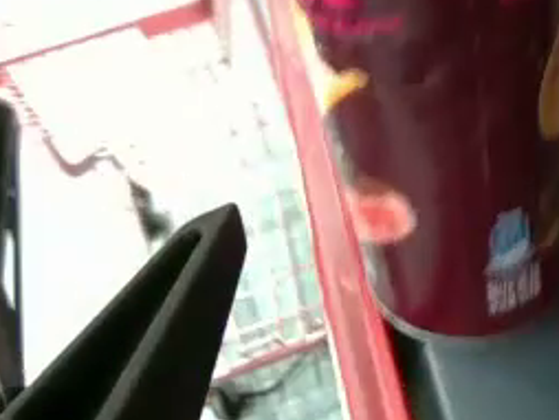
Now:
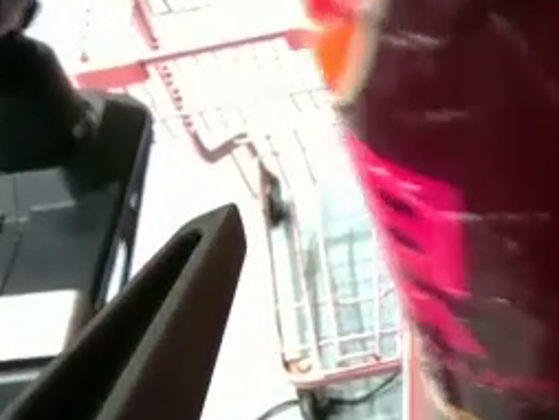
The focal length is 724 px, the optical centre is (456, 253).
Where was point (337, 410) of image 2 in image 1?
[249, 403]
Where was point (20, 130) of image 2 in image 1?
out of view
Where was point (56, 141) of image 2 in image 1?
out of view
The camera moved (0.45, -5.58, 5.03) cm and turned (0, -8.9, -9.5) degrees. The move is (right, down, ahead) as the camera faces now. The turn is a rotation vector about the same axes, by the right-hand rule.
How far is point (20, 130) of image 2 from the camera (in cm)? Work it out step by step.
Same point in image 1: out of view, so can't triangulate
Depth ≈ 49.9 cm
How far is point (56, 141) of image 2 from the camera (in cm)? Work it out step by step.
Same point in image 1: out of view, so can't triangulate
Depth ≈ 51.6 cm
